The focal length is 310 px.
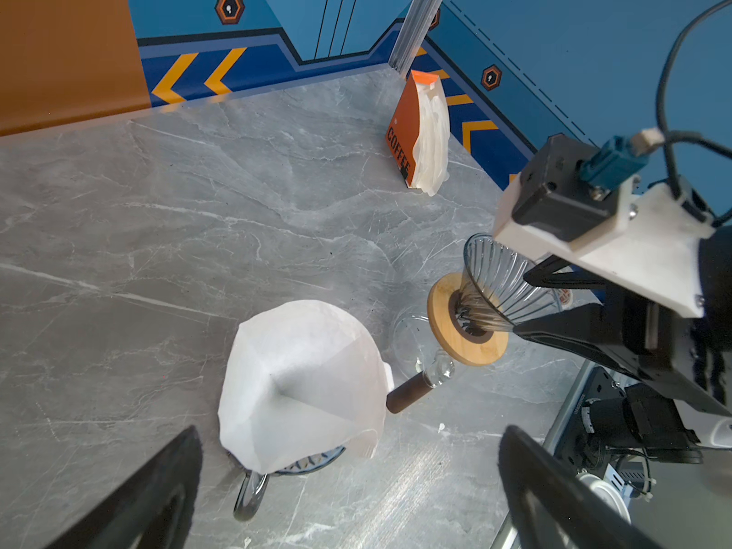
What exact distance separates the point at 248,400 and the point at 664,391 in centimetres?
23.7

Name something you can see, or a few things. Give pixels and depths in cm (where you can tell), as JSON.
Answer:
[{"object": "dark dripper", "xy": [319, 462]}, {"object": "coffee filter", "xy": [304, 380], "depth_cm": 25.7}]

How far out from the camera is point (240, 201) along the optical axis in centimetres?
43.7

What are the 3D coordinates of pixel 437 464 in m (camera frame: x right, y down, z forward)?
(0.088, 0.220, 0.392)

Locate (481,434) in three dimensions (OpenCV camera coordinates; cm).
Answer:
(15.6, 20.4, 43.2)

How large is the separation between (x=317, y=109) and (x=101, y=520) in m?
0.627

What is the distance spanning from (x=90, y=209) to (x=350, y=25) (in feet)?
1.860

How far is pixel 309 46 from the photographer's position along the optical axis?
0.589 meters

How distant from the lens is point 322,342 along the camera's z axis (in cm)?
24.0

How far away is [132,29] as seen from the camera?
1.247ft

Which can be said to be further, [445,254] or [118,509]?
[445,254]

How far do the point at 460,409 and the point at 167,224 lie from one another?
17.86 inches

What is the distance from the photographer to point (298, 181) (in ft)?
1.615

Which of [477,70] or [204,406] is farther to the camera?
[477,70]

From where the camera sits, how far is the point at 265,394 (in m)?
0.240

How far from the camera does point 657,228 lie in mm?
151

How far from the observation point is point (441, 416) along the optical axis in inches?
16.54

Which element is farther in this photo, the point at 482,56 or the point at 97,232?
the point at 482,56
